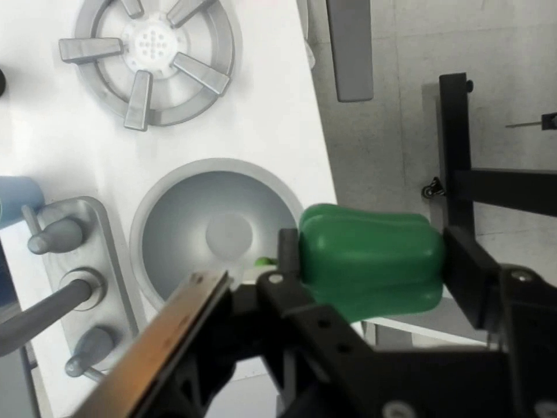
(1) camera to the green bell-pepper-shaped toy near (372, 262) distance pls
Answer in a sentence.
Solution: It's roughly 14.1 centimeters from the lens.
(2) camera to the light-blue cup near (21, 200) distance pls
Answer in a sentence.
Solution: It's roughly 34.7 centimeters from the lens.
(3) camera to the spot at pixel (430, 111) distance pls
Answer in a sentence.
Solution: It's roughly 124.2 centimeters from the lens.
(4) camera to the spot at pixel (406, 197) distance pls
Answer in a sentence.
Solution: It's roughly 127.9 centimeters from the lens.
